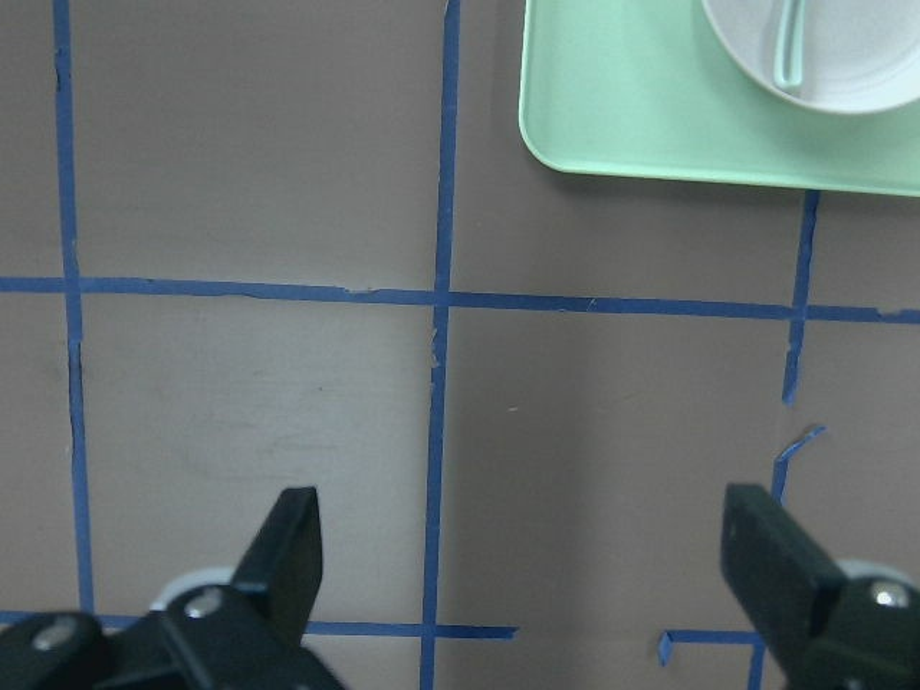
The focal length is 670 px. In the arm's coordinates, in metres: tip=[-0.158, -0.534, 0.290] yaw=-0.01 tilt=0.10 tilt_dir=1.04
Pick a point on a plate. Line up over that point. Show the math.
Plate: pixel (860, 43)
Going straight down, the gripper lands at: (477, 347)
Error right in the picture ≈ 0.246 m
Error up in the picture ≈ 0.191 m
Picture right, in the arm's axes = (cos(yaw), sin(yaw)) = (cos(-0.01), sin(-0.01)) = (1.000, -0.010)
Picture up, in the arm's axes = (-sin(yaw), cos(yaw)) = (0.010, 1.000)
Move = error right × picture right + error up × picture up = 0.246 × (1.000, -0.010) + 0.191 × (0.010, 1.000) = (0.248, 0.189) m
New position = tip + move = (-0.158, -0.534) + (0.248, 0.189) = (0.090, -0.345) m
Distance to move = √(0.248² + 0.189²) = 0.312 m
Lined up to begin with (within 0.02 m)? 0.312 ≥ 0.02, so no
